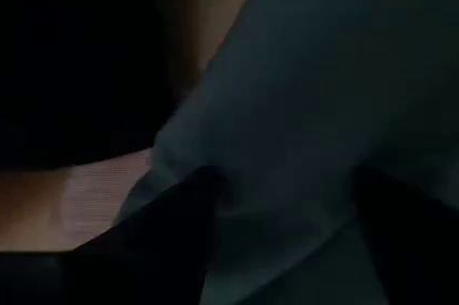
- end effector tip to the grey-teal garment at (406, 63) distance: 50 millimetres
